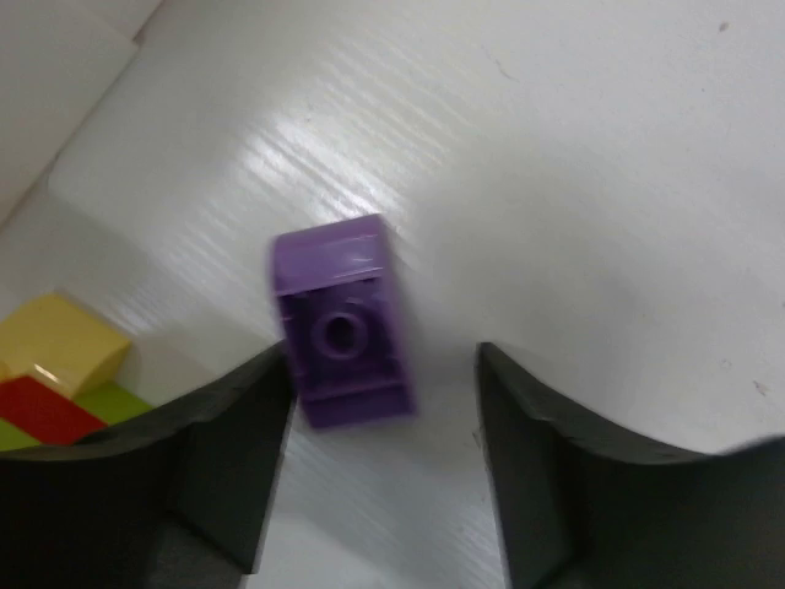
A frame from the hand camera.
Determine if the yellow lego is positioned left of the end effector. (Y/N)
Y

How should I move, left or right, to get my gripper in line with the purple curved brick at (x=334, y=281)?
left

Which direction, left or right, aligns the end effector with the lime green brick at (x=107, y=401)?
left

